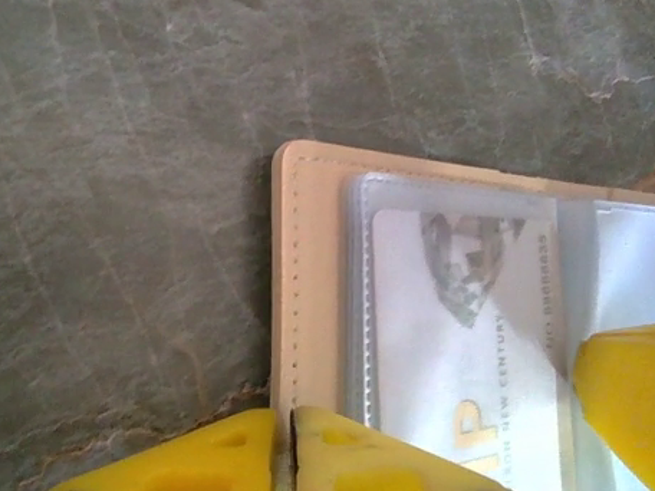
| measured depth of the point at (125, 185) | 90 mm |
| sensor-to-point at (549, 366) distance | 127 mm |
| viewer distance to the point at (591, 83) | 162 mm |
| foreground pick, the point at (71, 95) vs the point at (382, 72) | The point at (71, 95) |
